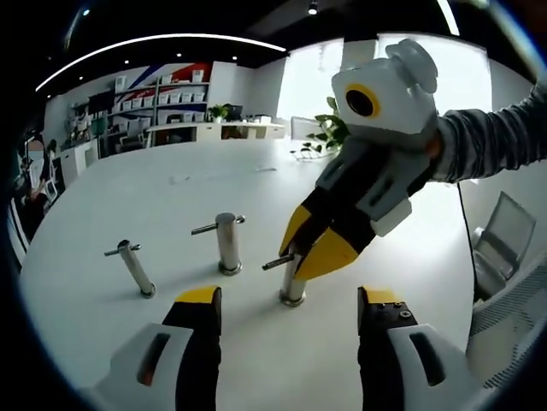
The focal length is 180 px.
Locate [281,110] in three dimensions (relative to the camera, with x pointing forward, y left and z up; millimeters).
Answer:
(3943, 83, 2375)

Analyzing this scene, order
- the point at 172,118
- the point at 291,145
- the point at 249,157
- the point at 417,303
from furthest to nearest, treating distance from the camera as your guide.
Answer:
1. the point at 172,118
2. the point at 291,145
3. the point at 249,157
4. the point at 417,303

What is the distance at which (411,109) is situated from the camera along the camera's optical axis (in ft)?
0.26

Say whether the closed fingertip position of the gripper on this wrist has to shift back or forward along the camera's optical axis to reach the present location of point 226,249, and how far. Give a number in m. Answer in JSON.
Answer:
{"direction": "forward", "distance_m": 0.049}

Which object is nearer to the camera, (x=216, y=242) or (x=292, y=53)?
(x=216, y=242)

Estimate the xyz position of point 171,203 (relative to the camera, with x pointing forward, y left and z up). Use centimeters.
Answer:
(28.6, 20.9, 1.0)

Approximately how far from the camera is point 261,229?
26.0cm

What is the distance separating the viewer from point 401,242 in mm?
273

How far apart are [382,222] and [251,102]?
5964mm

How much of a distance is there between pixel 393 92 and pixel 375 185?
0.227 ft

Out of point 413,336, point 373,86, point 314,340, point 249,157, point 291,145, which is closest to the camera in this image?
point 413,336

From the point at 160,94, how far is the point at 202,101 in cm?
129.2

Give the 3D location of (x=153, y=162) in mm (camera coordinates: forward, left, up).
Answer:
(495, 459, 163)

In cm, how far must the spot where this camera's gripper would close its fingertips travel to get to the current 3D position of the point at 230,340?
6.9

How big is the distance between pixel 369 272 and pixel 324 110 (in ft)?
11.16

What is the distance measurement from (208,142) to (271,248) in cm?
83.0

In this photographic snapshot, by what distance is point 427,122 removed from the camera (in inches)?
3.26

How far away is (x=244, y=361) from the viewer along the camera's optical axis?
101 millimetres

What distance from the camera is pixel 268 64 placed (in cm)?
395.7

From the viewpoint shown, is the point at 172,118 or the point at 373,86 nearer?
the point at 373,86

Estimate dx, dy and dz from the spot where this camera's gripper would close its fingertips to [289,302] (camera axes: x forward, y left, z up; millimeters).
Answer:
(42, -1, -31)

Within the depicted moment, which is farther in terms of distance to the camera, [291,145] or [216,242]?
[291,145]

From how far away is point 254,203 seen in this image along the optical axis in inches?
12.92

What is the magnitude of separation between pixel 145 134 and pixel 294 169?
466.4 centimetres

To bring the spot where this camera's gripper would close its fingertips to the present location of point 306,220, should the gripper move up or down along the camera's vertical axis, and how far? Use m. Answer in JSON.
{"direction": "up", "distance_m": 0.049}

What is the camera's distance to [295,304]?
6.19 inches

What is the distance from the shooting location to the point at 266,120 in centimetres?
362.5
